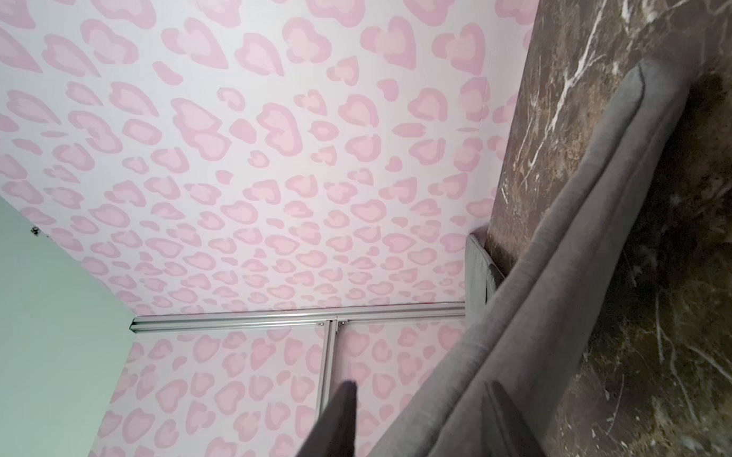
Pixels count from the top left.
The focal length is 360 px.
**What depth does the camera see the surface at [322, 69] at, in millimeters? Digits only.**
505

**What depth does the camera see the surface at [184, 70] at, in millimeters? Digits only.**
534

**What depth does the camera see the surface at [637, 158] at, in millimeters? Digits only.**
161

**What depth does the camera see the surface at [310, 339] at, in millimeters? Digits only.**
1054

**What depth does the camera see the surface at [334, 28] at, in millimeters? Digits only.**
458

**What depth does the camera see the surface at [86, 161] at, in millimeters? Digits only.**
696

